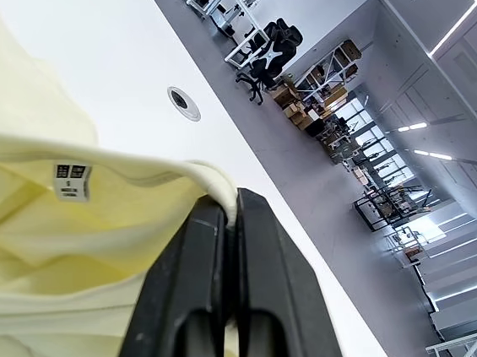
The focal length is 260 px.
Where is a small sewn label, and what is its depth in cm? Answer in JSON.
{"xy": [72, 175], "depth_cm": 9.9}
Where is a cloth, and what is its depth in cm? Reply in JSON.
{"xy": [55, 267], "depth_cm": 11.5}
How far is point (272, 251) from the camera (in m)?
0.063
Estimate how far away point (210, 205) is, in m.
0.077
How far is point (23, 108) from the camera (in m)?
0.139
